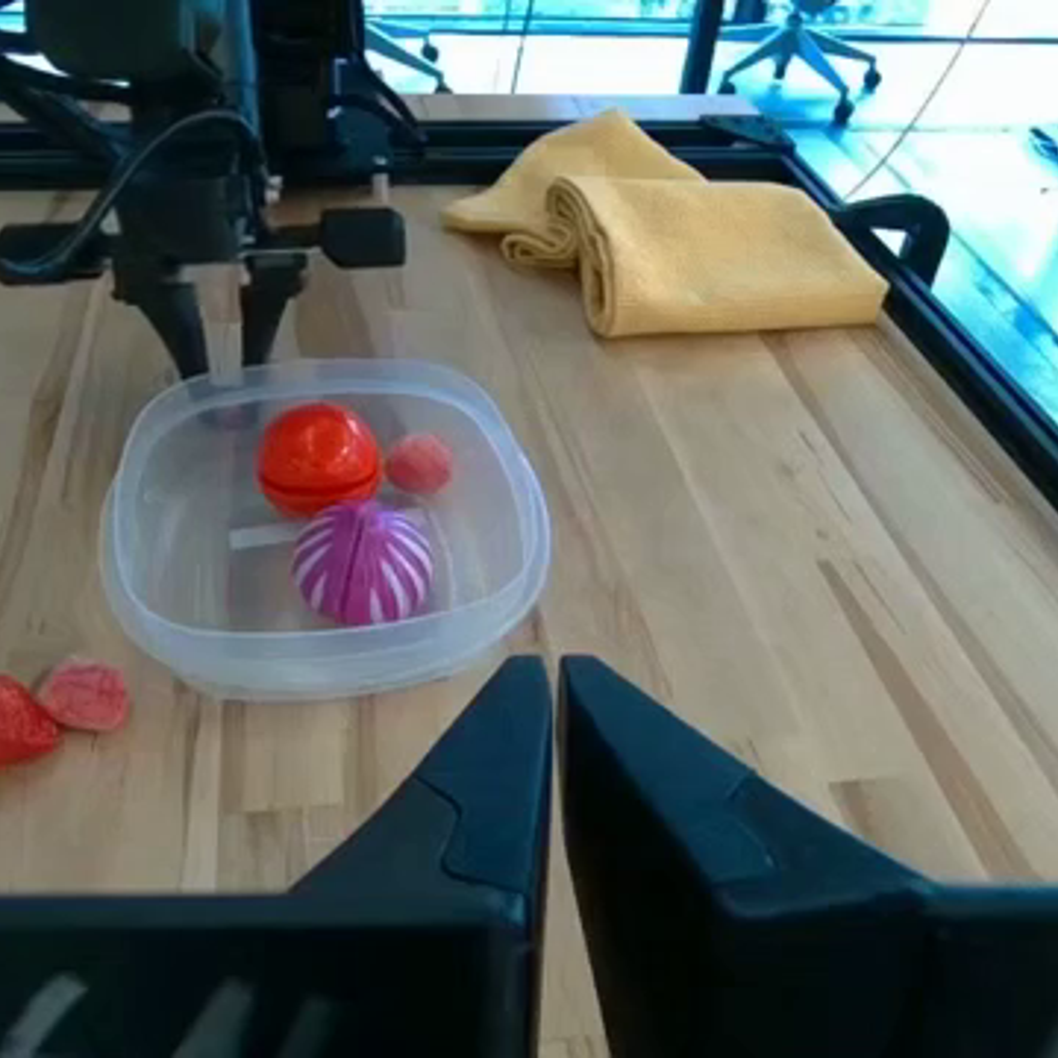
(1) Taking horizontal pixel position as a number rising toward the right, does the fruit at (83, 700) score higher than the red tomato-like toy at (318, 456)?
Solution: No.
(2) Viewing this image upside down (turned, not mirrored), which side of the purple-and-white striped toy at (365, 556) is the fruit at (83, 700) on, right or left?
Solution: Right.
